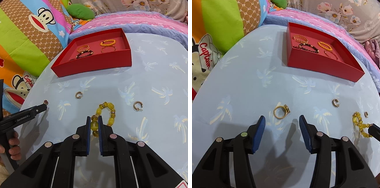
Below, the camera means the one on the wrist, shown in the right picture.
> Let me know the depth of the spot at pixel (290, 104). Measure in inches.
approx. 5.8 inches
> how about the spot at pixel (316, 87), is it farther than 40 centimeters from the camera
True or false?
false
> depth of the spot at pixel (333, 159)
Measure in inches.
approx. 4.3 inches
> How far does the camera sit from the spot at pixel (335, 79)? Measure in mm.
approx. 209 millimeters
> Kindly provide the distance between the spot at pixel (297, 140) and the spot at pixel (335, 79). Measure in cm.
approx. 18.1 centimeters
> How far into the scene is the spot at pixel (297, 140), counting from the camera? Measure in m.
approx. 0.120 meters
